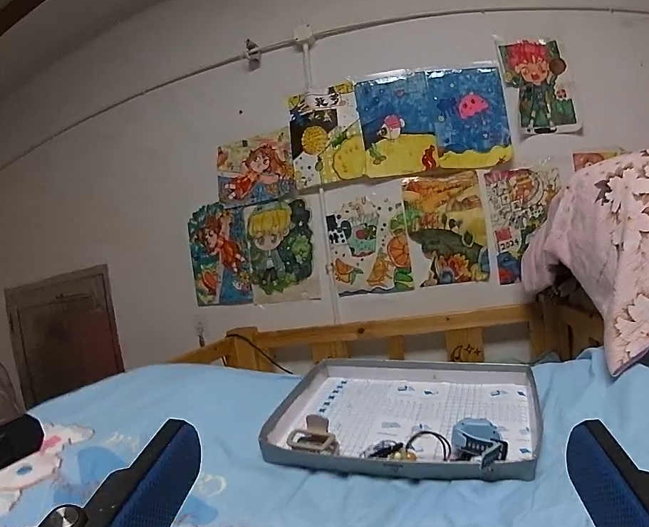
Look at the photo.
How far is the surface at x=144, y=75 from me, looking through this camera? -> About 172 centimetres
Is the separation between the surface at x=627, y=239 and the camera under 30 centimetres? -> No
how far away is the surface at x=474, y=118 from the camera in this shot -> About 135 centimetres
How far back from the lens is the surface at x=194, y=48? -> About 165 centimetres
